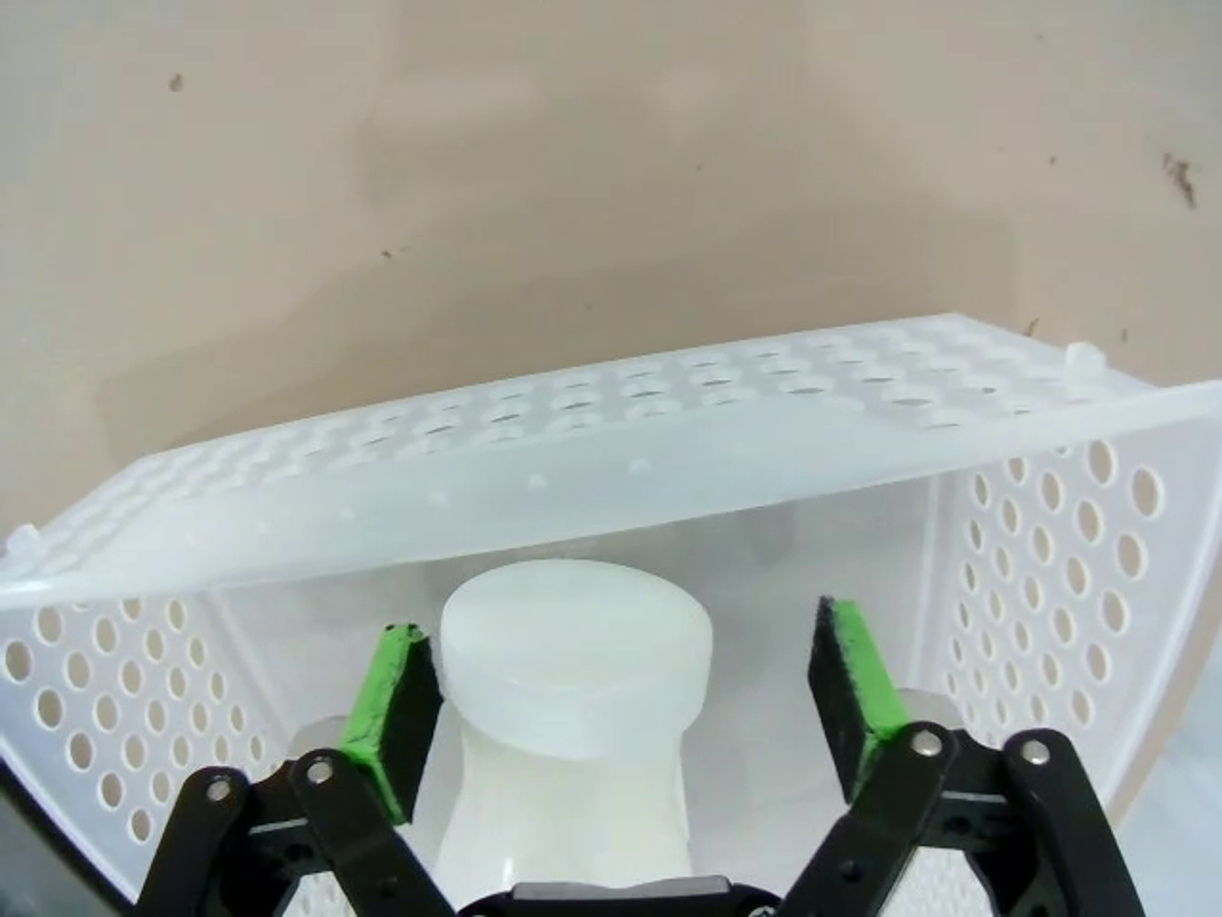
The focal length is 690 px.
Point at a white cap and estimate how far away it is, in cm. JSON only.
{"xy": [569, 658], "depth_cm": 11.5}
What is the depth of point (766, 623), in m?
0.172
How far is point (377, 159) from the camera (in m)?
0.117
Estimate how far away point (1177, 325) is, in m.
0.141
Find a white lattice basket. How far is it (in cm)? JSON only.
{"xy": [1012, 501], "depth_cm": 13.1}
